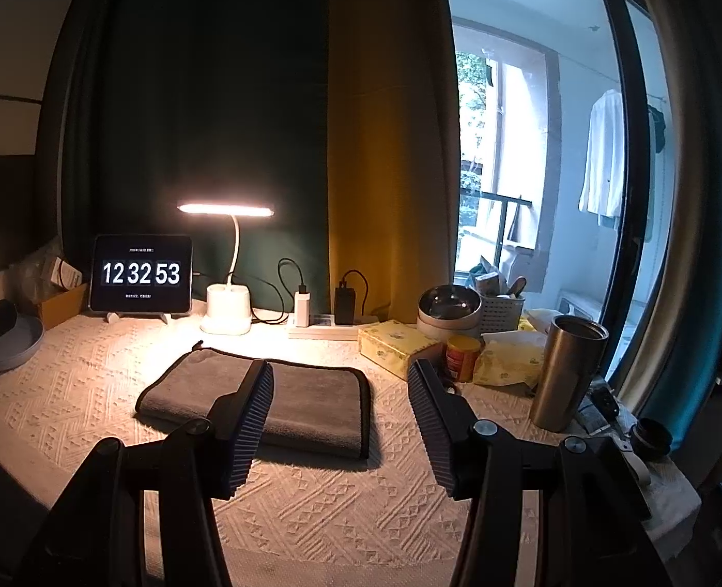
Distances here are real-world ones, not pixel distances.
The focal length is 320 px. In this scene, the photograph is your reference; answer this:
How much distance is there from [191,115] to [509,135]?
2.478m

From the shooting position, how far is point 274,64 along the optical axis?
19.97 inches

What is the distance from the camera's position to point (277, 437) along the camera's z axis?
326 mm

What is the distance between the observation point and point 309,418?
37.1cm

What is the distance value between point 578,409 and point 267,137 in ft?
2.411

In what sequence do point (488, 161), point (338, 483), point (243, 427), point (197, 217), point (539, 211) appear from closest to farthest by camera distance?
point (243, 427) < point (338, 483) < point (197, 217) < point (539, 211) < point (488, 161)

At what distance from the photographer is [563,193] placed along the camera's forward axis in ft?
6.504

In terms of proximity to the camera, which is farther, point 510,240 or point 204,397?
point 510,240

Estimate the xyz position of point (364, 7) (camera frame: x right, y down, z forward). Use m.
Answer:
(0.020, -0.580, 0.453)

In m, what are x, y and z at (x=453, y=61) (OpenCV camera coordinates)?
(0.187, -0.442, 0.475)

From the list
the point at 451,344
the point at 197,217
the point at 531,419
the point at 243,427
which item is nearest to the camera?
the point at 243,427

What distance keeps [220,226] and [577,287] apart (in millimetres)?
2555

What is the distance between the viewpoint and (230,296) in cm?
61.2

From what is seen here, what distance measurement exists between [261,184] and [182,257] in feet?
0.789

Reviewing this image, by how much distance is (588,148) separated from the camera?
1466 mm

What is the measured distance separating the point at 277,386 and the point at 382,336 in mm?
197

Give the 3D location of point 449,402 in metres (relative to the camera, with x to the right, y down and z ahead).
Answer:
(0.028, 0.034, 0.093)

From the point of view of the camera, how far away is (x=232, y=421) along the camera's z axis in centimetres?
7.7

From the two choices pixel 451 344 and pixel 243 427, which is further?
pixel 451 344

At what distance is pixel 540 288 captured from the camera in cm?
225.8

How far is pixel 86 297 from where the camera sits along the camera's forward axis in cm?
52.5

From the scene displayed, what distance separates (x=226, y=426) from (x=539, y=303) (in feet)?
8.759

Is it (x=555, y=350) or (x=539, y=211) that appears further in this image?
(x=539, y=211)
